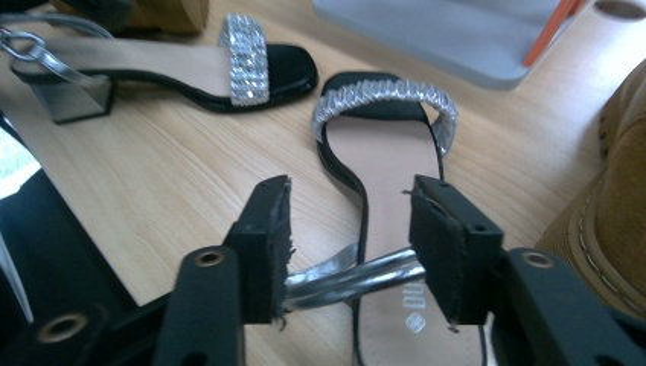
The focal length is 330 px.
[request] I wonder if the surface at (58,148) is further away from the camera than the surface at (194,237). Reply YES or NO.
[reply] YES
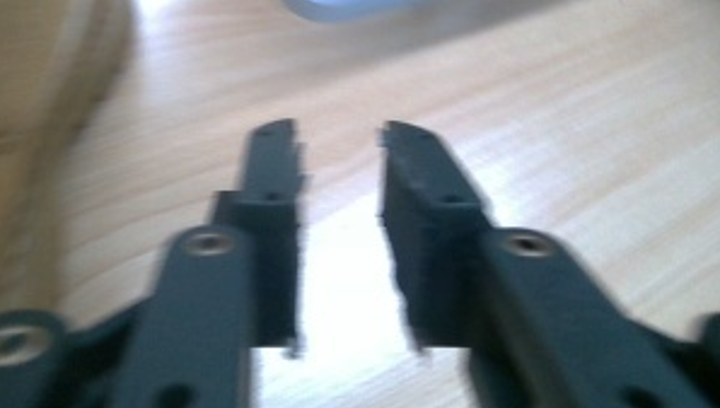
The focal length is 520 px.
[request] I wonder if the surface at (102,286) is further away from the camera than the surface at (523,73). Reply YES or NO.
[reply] NO
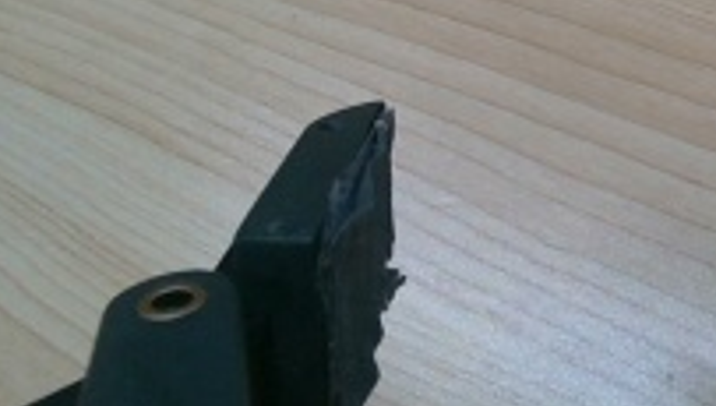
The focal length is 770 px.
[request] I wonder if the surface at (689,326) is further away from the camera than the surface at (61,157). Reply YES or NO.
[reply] NO
